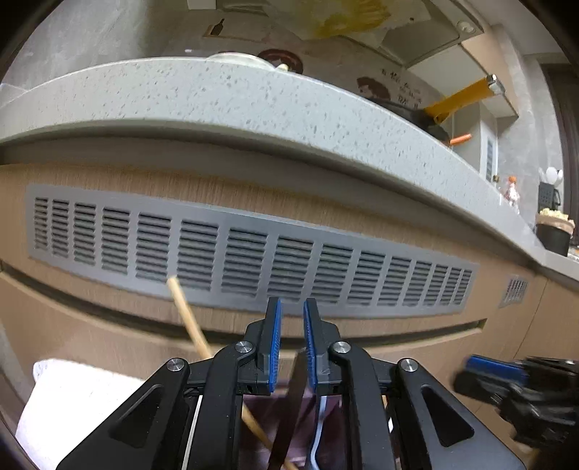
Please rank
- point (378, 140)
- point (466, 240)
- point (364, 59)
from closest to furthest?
1. point (378, 140)
2. point (466, 240)
3. point (364, 59)

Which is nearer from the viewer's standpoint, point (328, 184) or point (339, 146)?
point (339, 146)

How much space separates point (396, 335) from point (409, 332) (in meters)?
0.018

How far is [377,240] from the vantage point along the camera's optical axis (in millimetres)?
193

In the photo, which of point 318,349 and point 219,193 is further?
point 219,193

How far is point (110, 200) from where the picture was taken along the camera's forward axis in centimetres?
13.2

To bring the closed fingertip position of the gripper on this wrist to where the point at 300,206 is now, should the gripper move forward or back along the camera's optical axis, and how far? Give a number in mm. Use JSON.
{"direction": "forward", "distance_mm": 39}

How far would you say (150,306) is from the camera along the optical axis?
6.25 inches

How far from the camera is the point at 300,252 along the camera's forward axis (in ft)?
0.584

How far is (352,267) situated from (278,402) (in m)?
0.129

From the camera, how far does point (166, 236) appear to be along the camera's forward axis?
15.0cm

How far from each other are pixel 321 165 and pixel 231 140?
0.231ft

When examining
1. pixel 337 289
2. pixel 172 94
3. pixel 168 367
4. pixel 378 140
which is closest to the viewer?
pixel 168 367

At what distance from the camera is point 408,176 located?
159mm

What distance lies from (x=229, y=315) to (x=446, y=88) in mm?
1281

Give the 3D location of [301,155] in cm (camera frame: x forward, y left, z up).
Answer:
(15.1, -0.8, 6.4)

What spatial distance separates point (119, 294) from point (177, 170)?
0.391 ft

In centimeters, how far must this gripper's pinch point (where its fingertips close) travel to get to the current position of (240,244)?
6.2

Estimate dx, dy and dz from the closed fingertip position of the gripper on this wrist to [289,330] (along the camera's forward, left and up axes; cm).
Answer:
(6.3, 0.0, -4.5)

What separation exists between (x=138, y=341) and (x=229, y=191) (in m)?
0.172

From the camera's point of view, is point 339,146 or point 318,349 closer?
point 318,349

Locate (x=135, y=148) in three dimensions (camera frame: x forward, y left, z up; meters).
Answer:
(0.129, 0.119, 0.074)

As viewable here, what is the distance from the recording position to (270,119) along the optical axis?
0.127m

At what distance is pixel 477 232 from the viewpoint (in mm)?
234

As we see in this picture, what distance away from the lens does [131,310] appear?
6.10 inches

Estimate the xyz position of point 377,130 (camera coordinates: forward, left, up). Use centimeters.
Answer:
(14.4, -6.6, 8.6)

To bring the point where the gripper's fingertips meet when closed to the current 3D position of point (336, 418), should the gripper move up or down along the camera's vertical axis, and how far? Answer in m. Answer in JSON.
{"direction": "down", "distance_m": 0.107}
